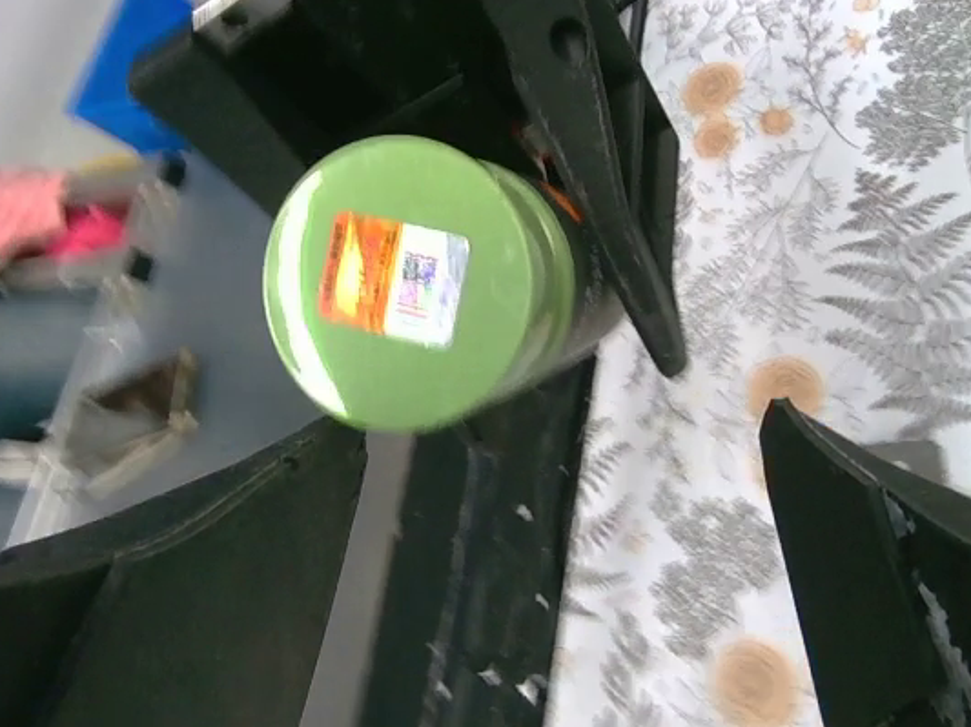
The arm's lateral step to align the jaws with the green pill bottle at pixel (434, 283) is 0.02 meters left.
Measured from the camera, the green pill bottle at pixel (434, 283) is 0.12 meters away.
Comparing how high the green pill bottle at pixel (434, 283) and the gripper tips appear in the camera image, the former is higher.
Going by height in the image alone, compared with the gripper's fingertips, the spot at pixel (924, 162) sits higher.
